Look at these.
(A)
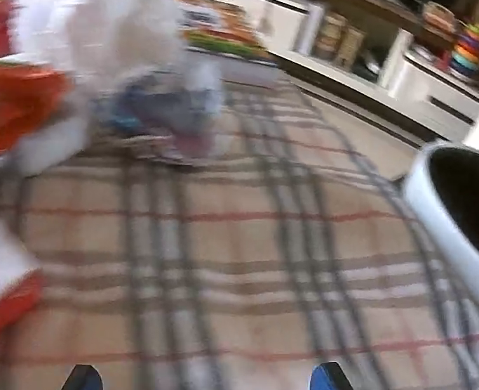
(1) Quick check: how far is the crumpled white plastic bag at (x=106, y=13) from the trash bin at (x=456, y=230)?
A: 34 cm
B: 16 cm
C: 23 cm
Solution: C: 23 cm
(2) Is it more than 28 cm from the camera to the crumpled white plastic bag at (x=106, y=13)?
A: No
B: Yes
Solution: A: No
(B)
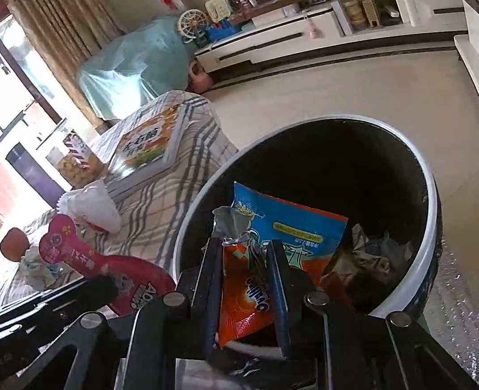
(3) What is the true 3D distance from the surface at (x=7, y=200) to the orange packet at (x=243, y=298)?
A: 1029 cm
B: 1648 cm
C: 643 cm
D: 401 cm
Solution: D: 401 cm
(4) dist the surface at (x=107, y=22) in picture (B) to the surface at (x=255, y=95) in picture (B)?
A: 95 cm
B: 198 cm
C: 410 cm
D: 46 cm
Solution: B: 198 cm
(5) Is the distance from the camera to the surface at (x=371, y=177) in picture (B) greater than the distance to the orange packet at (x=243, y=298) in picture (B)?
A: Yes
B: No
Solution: A: Yes
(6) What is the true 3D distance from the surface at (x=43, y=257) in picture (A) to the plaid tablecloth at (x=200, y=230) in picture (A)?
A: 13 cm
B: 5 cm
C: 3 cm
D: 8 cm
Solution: D: 8 cm
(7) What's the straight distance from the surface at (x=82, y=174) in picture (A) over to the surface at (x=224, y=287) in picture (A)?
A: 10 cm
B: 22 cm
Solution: A: 10 cm
